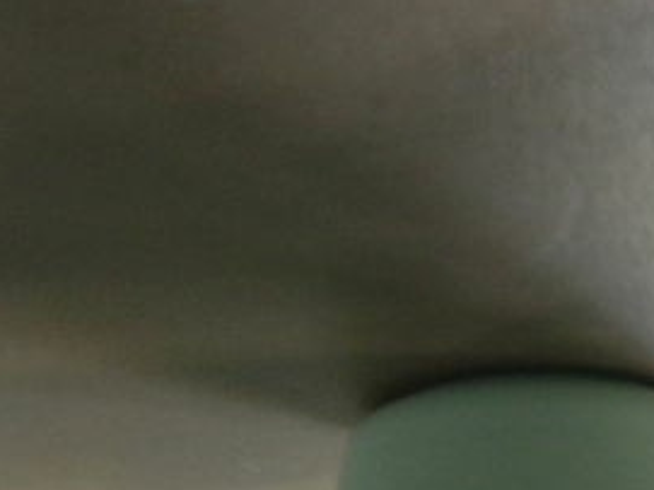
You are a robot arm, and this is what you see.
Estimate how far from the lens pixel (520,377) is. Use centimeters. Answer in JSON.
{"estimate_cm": 14.6}
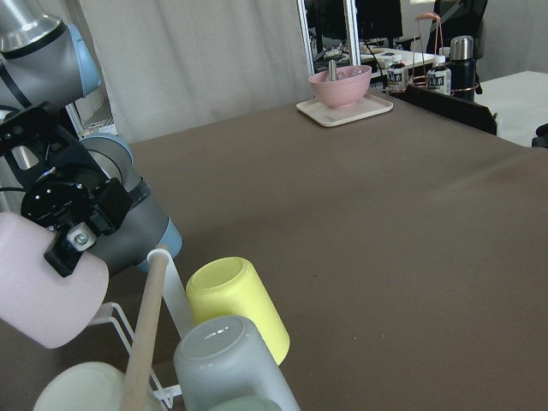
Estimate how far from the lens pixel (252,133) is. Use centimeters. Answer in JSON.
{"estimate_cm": 120.6}
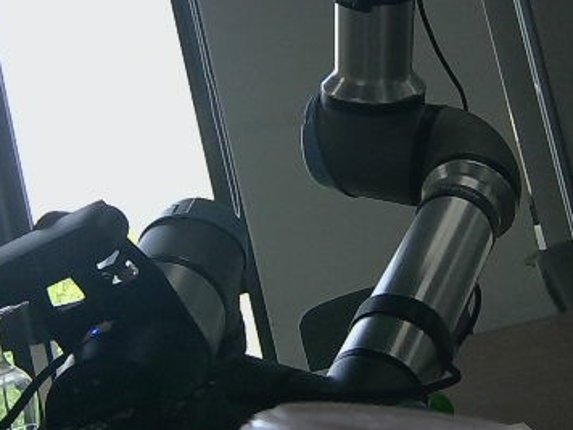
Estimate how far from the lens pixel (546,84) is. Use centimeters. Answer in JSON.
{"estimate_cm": 134.2}
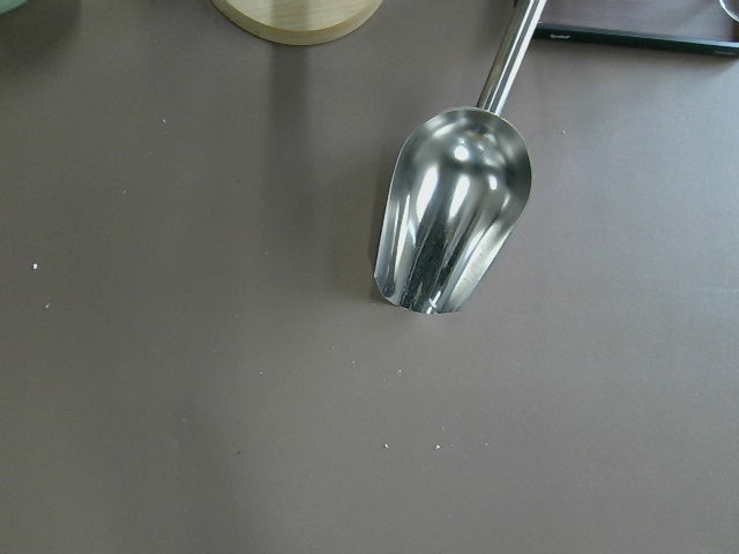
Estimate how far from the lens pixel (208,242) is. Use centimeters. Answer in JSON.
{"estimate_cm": 37.8}
